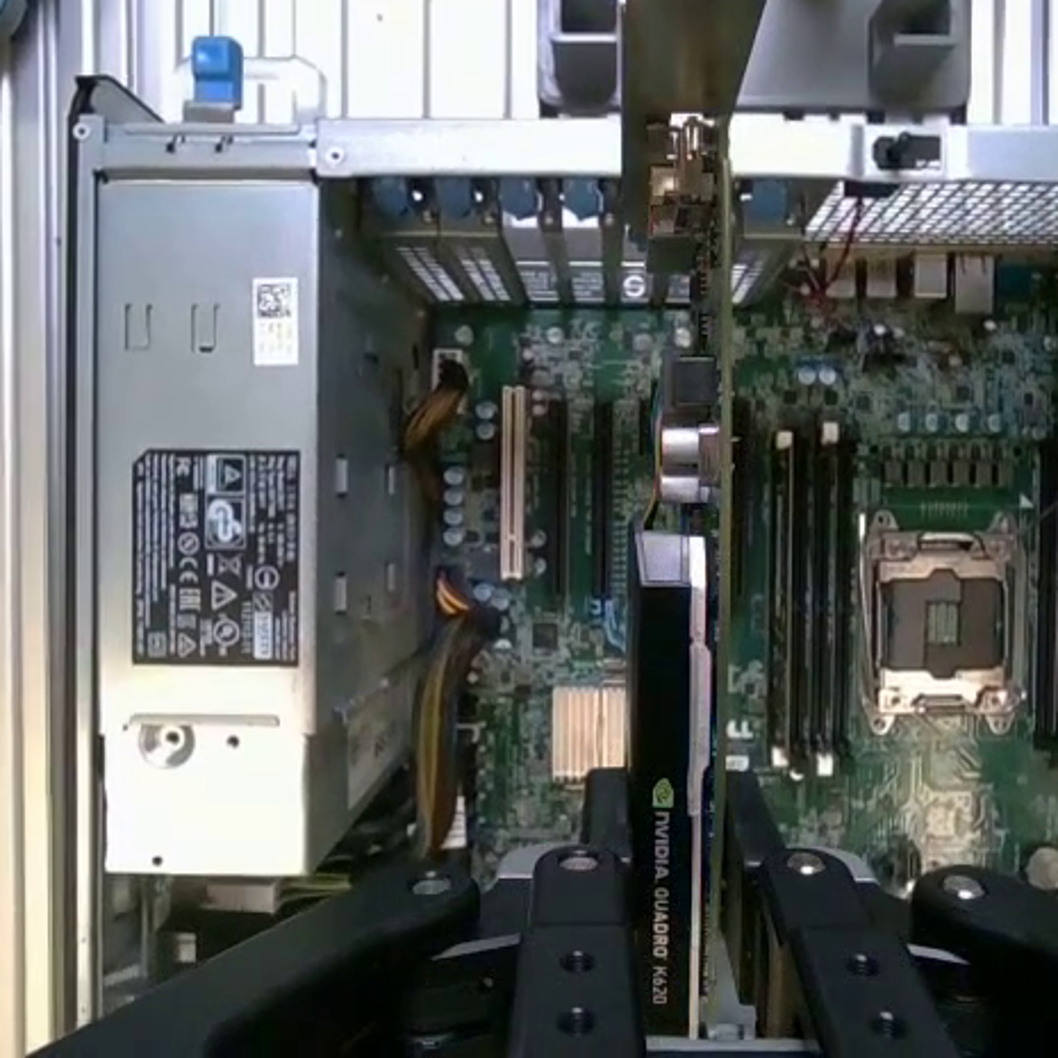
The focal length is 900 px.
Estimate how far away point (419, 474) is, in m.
0.398
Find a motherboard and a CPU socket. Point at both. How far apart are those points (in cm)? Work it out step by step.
Motherboard: pixel (933, 558), depth ≈ 40.8 cm
CPU socket: pixel (943, 608), depth ≈ 40.9 cm
Gap in the image plane ≈ 2.3 cm
Depth gap = 40.9 - 40.8 = 0.1 cm
Distance = √(gap in the image plane² + depth gap²) = √(2.3² + 0.1²) = 2.3 cm
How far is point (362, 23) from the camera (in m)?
0.427
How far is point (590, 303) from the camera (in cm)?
40.6
